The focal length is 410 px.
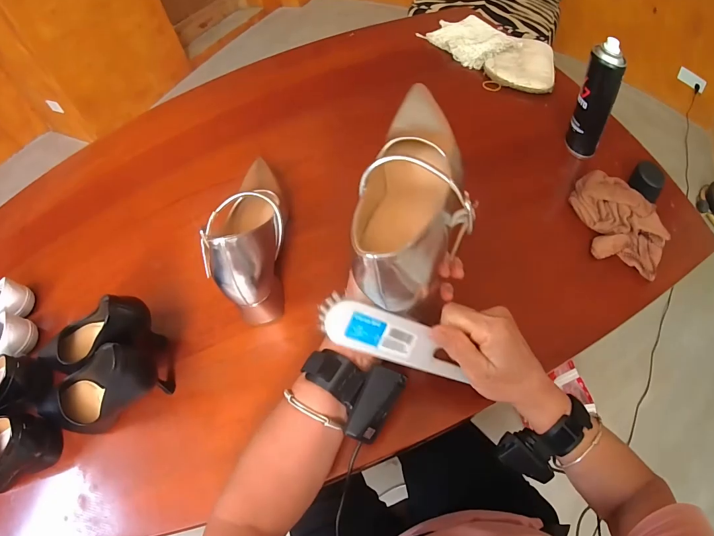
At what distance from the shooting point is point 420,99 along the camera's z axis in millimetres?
383

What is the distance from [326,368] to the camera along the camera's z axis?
0.351 meters

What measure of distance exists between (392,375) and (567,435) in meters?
0.180

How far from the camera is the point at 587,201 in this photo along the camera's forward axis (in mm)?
466

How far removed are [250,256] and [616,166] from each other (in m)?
0.554

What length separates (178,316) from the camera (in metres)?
0.458

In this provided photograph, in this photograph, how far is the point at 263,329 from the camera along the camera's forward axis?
0.444 metres

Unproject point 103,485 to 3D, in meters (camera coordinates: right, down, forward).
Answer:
(-0.297, 0.256, 0.361)

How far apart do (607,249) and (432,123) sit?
276 millimetres

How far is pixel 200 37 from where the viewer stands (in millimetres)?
2229

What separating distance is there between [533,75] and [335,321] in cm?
58.7

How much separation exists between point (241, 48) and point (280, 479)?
268.4 cm

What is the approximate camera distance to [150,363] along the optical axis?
0.357 metres

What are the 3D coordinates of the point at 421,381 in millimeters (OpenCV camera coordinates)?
(76, 127, 447)

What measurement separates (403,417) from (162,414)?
27.2 centimetres

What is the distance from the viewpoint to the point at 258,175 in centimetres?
53.0

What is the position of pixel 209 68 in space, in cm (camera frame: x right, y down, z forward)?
(-88.3, -127.5, 221.1)

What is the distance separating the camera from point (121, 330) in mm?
342
